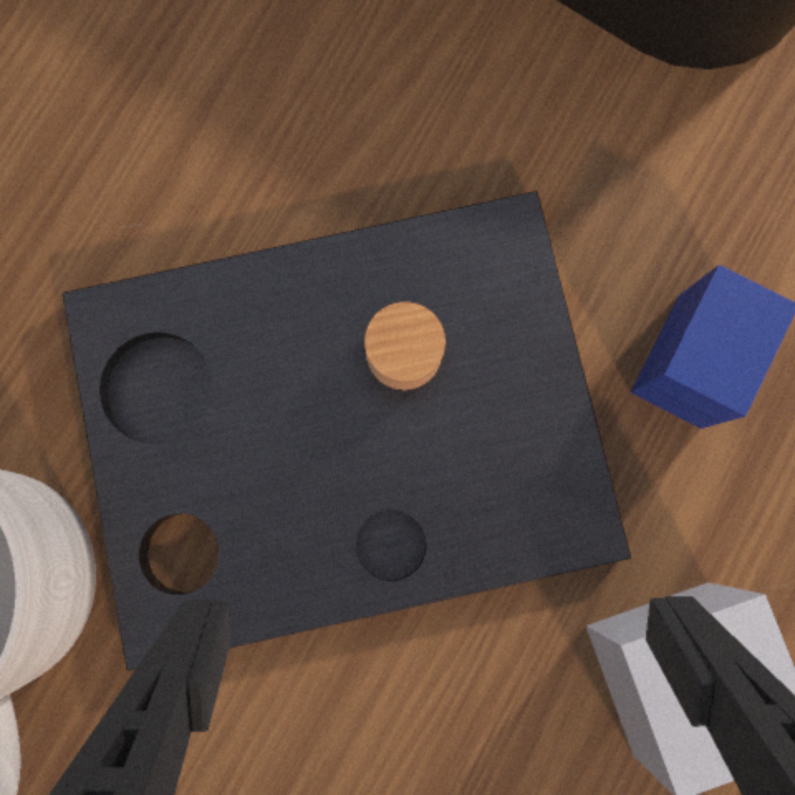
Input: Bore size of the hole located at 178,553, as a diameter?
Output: About 0.024 m
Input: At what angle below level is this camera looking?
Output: About 82°
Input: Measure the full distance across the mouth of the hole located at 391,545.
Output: About 0.021 m
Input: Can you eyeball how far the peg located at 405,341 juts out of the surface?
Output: About 0.017 m
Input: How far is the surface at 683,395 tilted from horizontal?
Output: About 89°
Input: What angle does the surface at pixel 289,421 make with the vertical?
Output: About 90°
